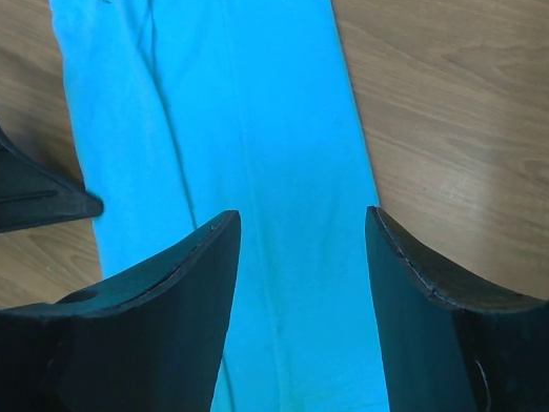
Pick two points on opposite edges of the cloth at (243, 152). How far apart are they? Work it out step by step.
Physical size: about 23.3 cm
Opposite edges: (88, 187), (359, 127)
Size in the image = sqrt((359 - 88)^2 + (187 - 127)^2) = 278 px
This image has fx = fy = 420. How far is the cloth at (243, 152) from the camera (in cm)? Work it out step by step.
Distance from the camera = focal length * physical size / size in the image = 420 * 23.3 / 278 = 35.2 cm
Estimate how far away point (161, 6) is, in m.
0.349
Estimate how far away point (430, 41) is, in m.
0.314
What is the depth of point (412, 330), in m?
0.079
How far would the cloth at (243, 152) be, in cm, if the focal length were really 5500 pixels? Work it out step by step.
Distance from the camera = focal length * physical size / size in the image = 5500 * 23.3 / 278 = 461.0 cm
